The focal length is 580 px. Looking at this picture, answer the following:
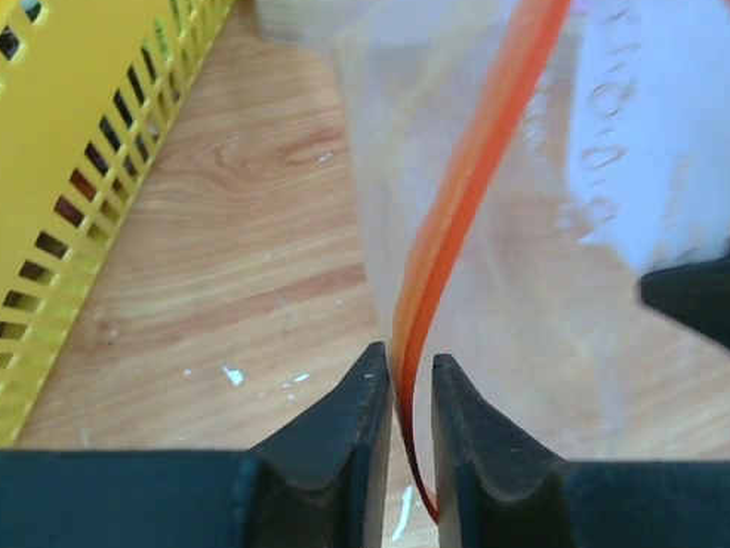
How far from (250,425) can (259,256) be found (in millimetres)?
109

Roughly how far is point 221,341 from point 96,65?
0.178 meters

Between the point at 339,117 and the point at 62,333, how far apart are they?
22.6 centimetres

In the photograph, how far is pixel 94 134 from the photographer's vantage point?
28.5 centimetres

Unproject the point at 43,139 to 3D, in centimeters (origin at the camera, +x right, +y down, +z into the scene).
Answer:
(-12.8, -5.3, 24.2)

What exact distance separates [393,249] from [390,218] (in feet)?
0.073

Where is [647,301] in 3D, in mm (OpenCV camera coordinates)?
(85, 8, 166)

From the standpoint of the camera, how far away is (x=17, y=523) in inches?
1.30

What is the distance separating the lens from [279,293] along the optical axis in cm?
38.6

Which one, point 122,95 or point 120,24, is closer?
point 120,24

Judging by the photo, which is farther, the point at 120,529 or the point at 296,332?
the point at 296,332

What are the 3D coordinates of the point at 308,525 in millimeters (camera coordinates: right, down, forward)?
(-5, 21, 48)

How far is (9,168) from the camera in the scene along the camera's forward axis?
8.90 inches

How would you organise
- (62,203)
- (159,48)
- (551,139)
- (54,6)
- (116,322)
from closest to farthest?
(54,6)
(62,203)
(159,48)
(116,322)
(551,139)

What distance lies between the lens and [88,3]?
0.232m

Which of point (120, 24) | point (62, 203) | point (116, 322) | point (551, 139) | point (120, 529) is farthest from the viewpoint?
point (551, 139)

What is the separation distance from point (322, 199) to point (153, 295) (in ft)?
0.413

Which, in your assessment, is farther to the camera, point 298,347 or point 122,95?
point 298,347

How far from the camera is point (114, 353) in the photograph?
0.369 m

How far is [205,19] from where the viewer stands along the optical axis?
0.374 meters

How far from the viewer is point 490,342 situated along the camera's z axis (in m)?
0.390

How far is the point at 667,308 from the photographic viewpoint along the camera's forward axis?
0.162 metres

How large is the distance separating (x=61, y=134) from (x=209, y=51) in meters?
0.193
